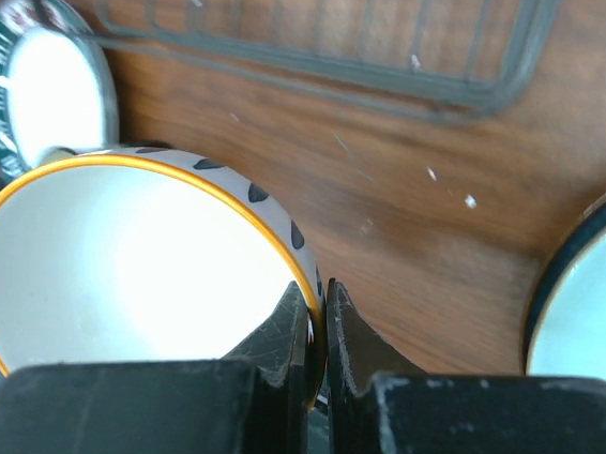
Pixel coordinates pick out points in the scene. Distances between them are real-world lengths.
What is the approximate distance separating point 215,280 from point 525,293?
0.173m

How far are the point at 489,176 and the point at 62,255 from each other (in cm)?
20.8

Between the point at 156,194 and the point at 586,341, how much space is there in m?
0.193

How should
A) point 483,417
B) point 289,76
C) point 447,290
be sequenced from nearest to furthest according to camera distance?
point 483,417 → point 447,290 → point 289,76

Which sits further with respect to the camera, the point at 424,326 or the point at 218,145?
the point at 218,145

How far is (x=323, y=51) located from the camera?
267 millimetres

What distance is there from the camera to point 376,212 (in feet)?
0.884

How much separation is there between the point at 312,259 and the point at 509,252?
157mm

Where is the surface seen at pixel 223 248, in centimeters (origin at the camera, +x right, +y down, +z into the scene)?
(-3.0, 0.8, 15.9)

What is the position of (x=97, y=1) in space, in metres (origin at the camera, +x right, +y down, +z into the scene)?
(-0.175, -0.192, 0.366)

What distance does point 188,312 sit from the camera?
0.569ft

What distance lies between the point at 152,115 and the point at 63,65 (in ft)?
0.350

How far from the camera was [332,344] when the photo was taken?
8.7 cm

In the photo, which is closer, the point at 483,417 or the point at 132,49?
the point at 483,417

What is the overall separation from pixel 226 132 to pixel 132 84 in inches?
4.33

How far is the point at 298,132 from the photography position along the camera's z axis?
0.288 metres

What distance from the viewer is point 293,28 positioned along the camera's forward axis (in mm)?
275

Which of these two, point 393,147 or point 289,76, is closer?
point 393,147

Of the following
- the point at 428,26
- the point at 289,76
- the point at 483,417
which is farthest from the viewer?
the point at 289,76

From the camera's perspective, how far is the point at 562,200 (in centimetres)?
21.3

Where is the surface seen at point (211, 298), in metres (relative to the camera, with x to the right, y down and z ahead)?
(-0.036, 0.028, 0.170)

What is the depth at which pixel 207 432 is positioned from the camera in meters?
0.031

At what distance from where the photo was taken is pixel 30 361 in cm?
15.1
